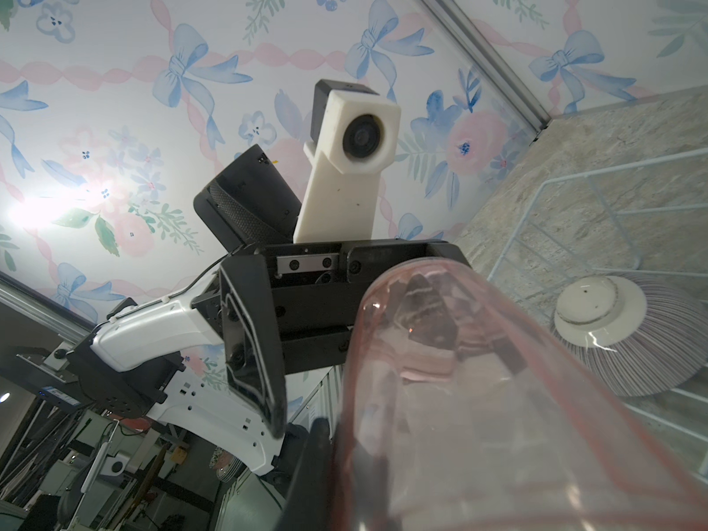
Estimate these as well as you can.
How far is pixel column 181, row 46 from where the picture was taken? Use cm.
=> About 55.0 centimeters.
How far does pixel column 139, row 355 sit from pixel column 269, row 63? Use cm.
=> About 54.9 centimeters.
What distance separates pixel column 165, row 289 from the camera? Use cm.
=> About 67.5 centimeters.
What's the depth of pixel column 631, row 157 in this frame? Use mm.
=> About 430 millimeters.
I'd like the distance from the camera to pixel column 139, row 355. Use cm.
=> About 33.3 centimeters.
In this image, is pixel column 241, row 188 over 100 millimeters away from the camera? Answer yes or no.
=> Yes.
